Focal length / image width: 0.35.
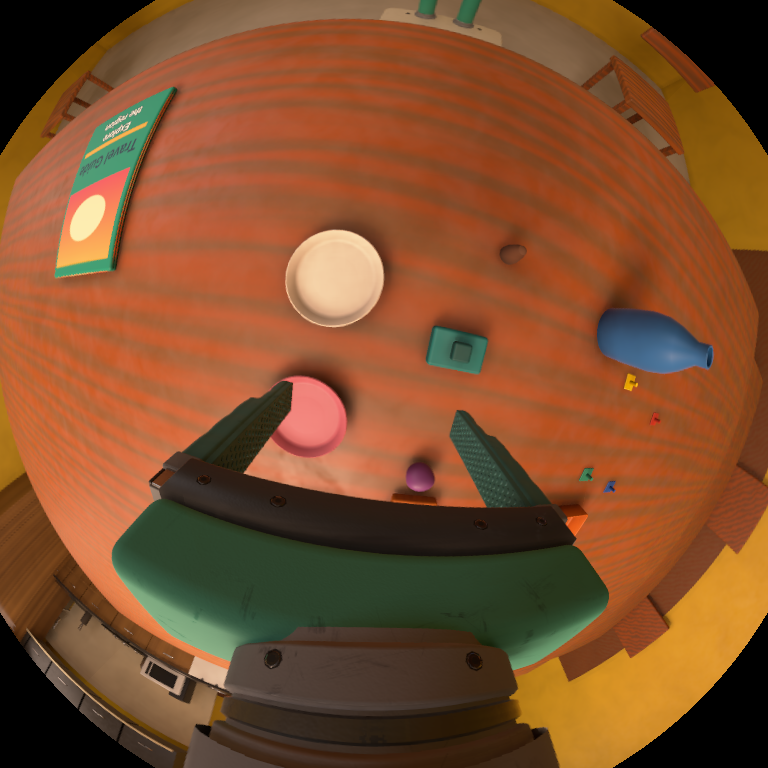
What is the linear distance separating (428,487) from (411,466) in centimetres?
3.3

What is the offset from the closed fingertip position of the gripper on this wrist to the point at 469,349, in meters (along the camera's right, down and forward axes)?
(0.094, -0.055, 0.052)

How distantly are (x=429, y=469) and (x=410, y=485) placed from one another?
0.098ft

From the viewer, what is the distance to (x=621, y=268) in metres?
0.259

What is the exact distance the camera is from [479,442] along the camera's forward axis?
0.156 meters

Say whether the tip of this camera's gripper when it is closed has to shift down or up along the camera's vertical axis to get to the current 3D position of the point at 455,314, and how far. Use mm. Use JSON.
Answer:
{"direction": "up", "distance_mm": 96}

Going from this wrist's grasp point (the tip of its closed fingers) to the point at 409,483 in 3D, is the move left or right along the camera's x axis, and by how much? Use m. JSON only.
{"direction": "right", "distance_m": 0.038}

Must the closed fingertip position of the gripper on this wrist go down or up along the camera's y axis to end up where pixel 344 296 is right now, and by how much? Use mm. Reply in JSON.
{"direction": "up", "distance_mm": 110}

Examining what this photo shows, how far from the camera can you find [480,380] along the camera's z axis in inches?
11.83

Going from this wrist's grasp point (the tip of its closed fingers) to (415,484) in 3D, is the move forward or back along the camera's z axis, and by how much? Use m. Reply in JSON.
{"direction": "forward", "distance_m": 0.092}

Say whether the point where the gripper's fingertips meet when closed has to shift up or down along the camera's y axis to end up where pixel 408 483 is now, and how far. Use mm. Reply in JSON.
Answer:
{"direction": "down", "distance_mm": 98}

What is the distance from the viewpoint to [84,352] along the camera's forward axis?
0.267 meters

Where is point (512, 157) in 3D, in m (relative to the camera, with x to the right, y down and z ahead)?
(0.159, -0.280, 0.222)

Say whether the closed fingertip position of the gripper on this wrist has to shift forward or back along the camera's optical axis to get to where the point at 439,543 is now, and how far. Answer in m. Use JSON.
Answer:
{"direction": "back", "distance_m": 0.147}

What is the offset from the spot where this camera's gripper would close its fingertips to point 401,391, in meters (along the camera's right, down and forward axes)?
(0.028, -0.012, 0.094)

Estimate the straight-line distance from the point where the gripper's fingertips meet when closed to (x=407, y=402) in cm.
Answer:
10.4

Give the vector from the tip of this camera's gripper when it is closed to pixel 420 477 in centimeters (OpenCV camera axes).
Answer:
(5.1, 8.9, 9.3)

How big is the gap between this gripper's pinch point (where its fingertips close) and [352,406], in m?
0.102

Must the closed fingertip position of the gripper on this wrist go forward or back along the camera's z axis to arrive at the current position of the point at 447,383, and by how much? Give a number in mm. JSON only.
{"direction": "forward", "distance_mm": 93}

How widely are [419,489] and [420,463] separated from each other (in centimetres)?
3.2
